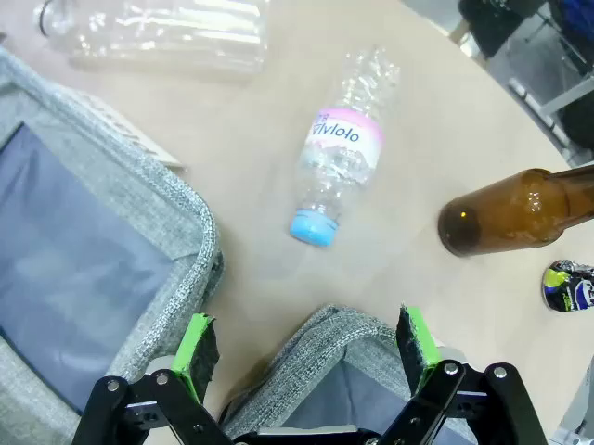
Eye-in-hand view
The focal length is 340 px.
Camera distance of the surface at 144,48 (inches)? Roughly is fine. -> 11 inches
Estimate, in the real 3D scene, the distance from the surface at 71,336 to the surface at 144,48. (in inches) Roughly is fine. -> 11 inches
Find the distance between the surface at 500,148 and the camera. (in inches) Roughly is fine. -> 12 inches
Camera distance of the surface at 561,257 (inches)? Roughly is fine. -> 12 inches
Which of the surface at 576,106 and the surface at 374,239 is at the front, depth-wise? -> The surface at 374,239
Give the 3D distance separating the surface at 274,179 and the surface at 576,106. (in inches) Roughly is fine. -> 74 inches
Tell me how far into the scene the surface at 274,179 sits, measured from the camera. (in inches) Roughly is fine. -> 11 inches
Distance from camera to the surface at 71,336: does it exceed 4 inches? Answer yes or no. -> Yes
